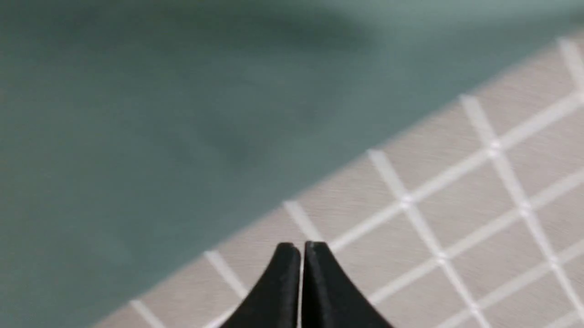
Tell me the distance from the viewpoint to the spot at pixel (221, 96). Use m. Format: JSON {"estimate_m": 0.188}
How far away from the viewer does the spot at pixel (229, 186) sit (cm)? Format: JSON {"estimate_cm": 19.9}
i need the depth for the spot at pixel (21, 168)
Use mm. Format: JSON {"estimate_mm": 194}
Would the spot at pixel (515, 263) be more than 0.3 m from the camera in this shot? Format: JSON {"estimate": false}
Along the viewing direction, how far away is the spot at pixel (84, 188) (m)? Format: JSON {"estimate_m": 0.198}
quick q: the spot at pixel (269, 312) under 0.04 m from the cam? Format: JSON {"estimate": false}
